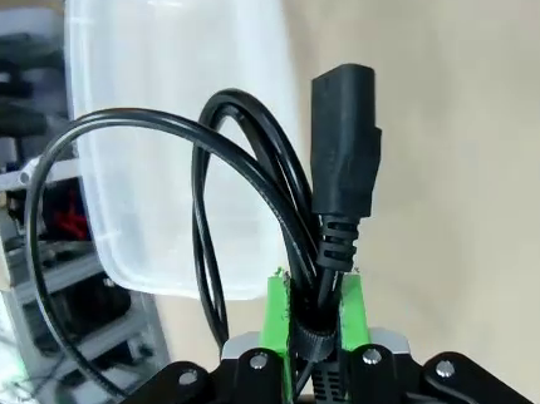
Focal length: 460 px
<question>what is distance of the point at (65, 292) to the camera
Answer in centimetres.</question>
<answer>181.0 centimetres</answer>
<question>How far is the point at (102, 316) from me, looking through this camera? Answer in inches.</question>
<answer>68.0 inches</answer>
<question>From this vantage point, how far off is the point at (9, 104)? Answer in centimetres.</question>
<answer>176.1 centimetres</answer>
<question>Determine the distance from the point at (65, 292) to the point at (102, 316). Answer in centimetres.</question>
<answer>22.7 centimetres</answer>
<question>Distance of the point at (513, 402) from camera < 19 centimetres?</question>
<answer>Yep</answer>
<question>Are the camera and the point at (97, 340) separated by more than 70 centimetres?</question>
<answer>Yep</answer>
